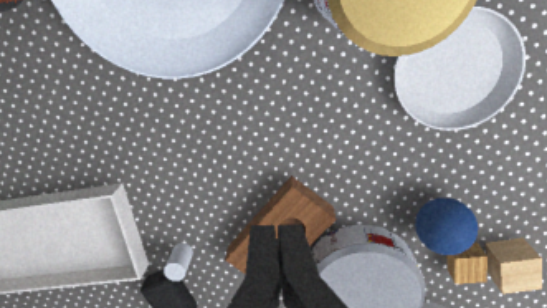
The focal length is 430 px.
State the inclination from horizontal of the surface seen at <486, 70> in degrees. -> 0 deg.
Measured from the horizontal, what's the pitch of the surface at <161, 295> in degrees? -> 1 deg.
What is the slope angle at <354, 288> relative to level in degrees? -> 0 deg.
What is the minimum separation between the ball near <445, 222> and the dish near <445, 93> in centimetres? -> 4.9 centimeters.
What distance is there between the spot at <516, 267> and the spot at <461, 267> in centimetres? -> 3.4 centimeters.
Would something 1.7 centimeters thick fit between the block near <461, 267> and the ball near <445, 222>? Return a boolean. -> False
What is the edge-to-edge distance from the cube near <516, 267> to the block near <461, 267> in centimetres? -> 0.5 centimeters.
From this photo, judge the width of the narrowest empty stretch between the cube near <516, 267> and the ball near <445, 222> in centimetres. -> 2.6 centimeters.
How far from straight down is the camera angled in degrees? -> 21 deg.
